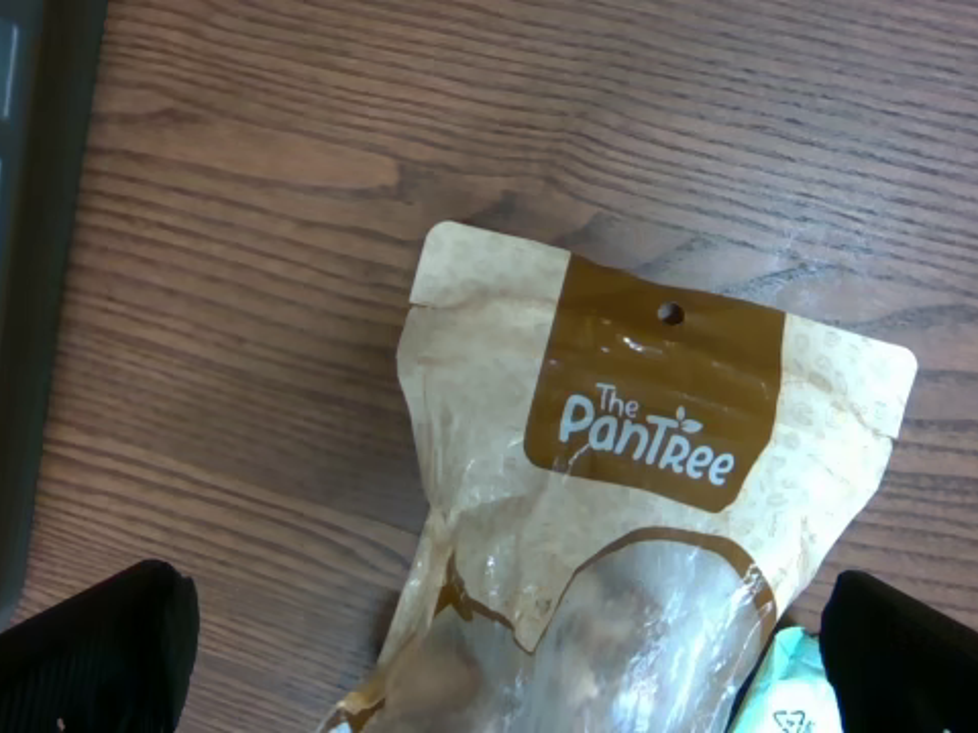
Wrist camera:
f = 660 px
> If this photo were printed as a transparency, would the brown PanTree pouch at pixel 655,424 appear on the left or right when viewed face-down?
left
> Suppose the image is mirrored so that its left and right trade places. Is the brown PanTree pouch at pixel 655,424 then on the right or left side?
left
